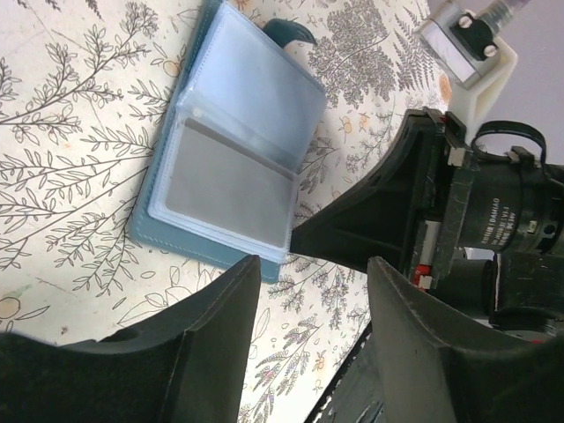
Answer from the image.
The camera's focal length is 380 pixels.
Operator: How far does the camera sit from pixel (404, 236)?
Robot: About 22.4 centimeters
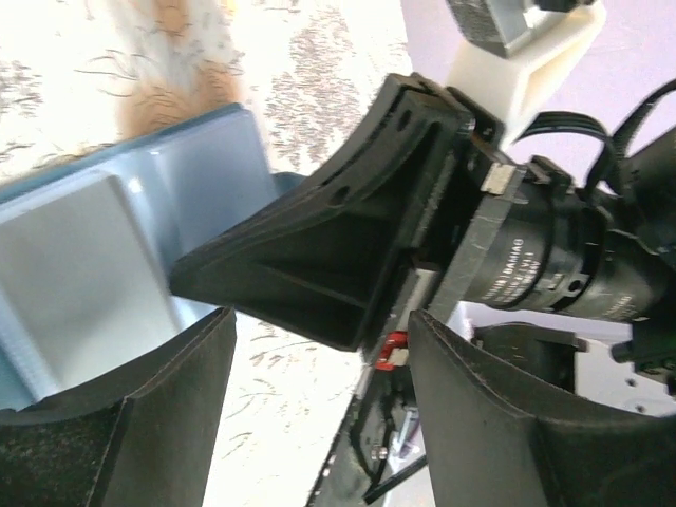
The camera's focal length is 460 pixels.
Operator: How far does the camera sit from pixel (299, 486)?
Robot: About 28.0 centimeters
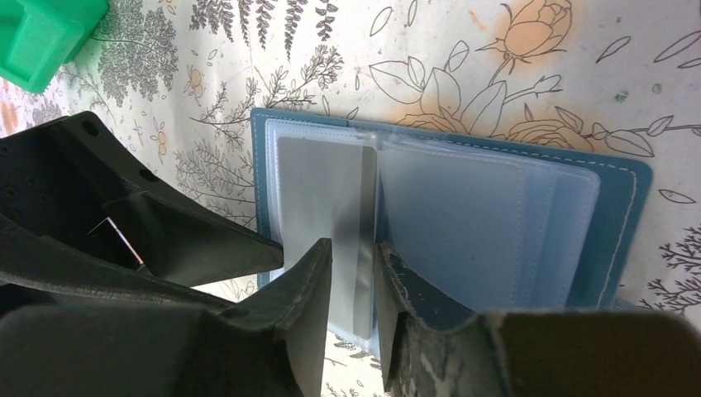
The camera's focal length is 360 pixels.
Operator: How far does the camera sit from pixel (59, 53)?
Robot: About 25.1 centimeters
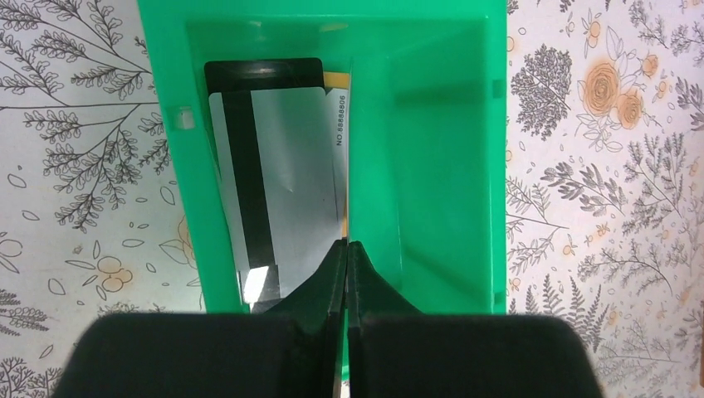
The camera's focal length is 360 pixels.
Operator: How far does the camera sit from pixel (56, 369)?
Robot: About 16.7 centimeters
